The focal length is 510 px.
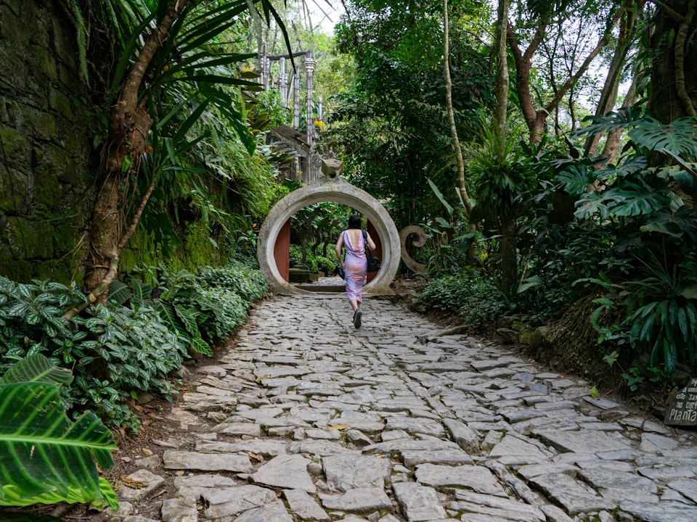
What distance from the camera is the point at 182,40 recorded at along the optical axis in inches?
116

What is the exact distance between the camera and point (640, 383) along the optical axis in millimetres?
3607

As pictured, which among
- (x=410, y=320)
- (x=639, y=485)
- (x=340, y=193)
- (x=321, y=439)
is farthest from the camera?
(x=340, y=193)

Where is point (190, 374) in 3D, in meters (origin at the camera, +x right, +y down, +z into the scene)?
(-1.27, 0.91, 4.06)

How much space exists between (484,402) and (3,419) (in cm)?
320

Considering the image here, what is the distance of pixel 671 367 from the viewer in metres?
3.40

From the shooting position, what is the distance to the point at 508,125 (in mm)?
8277

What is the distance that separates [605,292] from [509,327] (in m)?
1.43

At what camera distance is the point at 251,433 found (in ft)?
9.90

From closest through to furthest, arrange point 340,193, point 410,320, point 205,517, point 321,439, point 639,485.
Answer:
point 205,517, point 639,485, point 321,439, point 410,320, point 340,193

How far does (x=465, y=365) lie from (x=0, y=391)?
4100 mm

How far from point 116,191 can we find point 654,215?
3.78 metres

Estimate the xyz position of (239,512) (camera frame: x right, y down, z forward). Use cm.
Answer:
(-45, 104, 209)

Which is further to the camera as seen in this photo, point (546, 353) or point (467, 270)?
point (467, 270)

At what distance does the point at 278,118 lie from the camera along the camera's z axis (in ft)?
52.5

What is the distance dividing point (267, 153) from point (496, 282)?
19.3ft

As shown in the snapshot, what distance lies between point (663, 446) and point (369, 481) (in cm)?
181

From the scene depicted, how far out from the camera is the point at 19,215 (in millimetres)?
2894

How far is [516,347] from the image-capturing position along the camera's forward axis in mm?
5281

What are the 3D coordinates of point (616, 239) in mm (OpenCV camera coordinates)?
(2229, -179, 4224)

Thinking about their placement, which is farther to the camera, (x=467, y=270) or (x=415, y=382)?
(x=467, y=270)

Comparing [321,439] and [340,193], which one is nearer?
[321,439]

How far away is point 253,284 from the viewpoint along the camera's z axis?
869 centimetres
